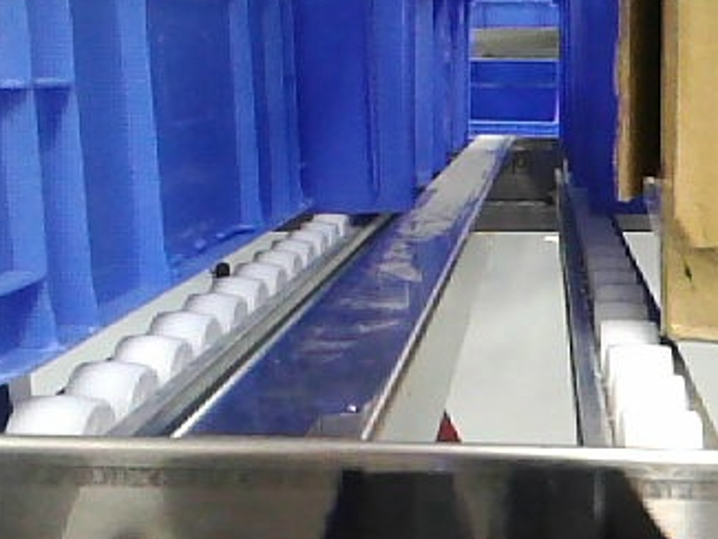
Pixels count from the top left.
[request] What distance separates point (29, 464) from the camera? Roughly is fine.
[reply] 22 cm
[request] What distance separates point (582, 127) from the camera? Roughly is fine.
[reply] 71 cm
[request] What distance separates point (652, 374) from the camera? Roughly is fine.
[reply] 36 cm
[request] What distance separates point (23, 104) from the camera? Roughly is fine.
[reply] 33 cm
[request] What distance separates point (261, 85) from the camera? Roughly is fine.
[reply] 60 cm
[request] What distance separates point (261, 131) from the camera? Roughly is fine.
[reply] 59 cm
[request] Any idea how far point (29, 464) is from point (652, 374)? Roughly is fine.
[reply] 21 cm
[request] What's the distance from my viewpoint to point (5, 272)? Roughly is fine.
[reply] 33 cm
